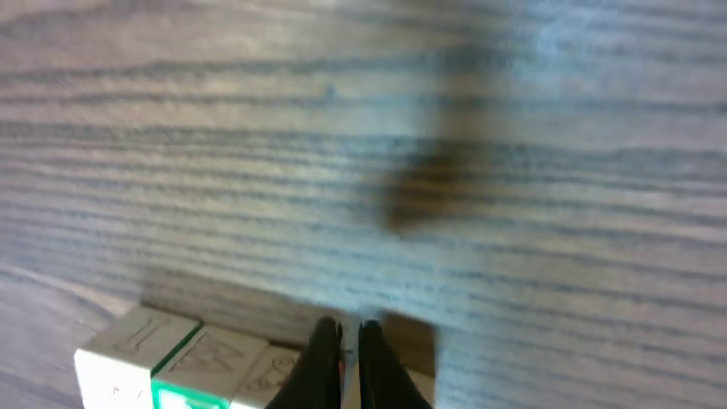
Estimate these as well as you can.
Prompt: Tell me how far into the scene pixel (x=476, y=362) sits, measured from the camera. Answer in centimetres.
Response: 12.7 cm

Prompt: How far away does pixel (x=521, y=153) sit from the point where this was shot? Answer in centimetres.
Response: 10.2 cm

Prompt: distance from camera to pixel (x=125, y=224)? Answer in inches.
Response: 5.6 in

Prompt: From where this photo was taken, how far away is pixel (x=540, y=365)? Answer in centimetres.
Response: 12.2 cm

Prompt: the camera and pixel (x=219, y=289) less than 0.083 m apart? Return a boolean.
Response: false

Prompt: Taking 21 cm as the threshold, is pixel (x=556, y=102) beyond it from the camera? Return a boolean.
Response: false

